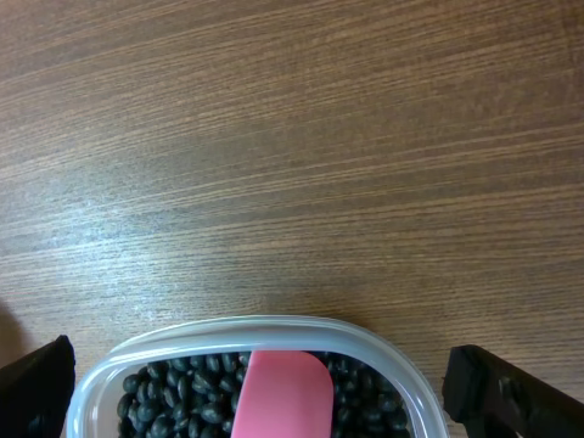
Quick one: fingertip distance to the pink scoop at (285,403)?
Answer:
It's 6 cm.
